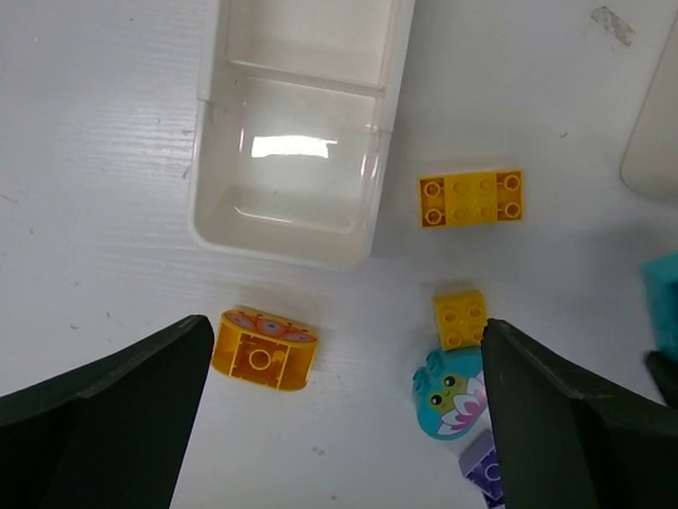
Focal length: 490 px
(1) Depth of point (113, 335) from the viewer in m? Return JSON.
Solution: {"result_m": 0.336}
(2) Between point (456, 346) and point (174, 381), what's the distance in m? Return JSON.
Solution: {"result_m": 0.221}
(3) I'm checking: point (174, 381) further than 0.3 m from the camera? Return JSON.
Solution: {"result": false}
